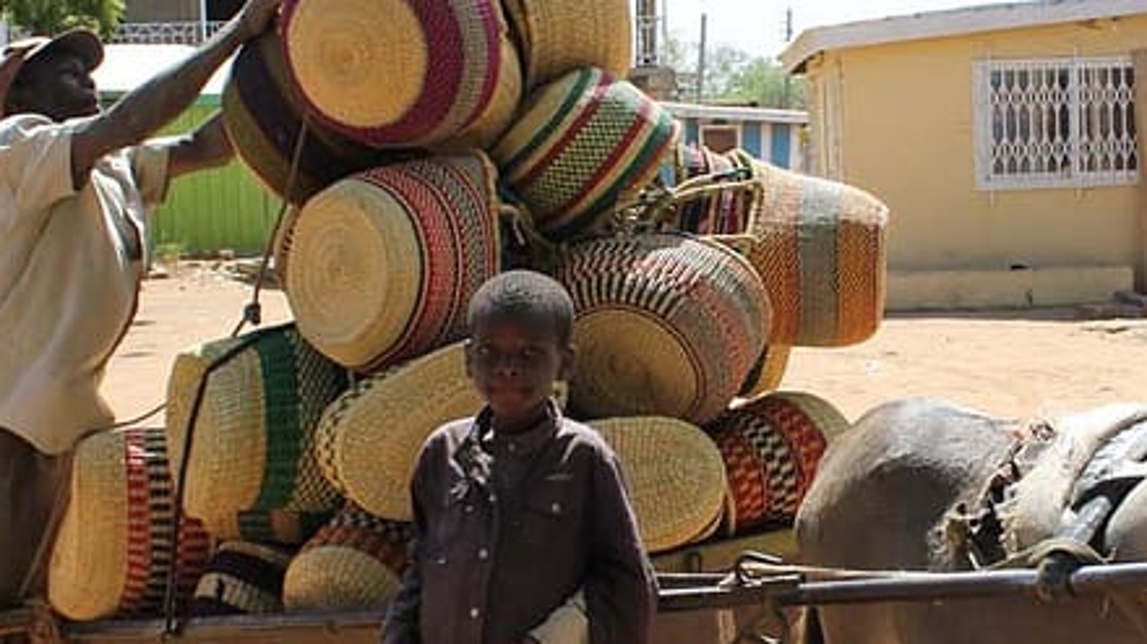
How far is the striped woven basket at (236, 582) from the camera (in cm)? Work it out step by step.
Endpoints: (197, 578), (285, 578)
Real size ≈ 20.0 cm
Size in pixels = 285 - 197 = 88 px
Focal length ≈ 2210 px
Depth = focal length · real size / size in pixels = 2210 · 20.0 / 88 = 502.3 cm
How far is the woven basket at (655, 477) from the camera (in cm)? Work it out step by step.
Endpoints: (645, 416), (701, 542)
Real size ≈ 29.9 cm
Size in pixels = √((701 - 645)² + (542 - 416)²) = 138 px
Depth = focal length · real size / size in pixels = 2210 · 29.9 / 138 = 478.8 cm
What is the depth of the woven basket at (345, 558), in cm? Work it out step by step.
Endpoints: (285, 569), (406, 568)
Real size ≈ 26.3 cm
Size in pixels = √((406 - 285)² + (569 - 568)²) = 121 px
Depth = focal length · real size / size in pixels = 2210 · 26.3 / 121 = 480.4 cm
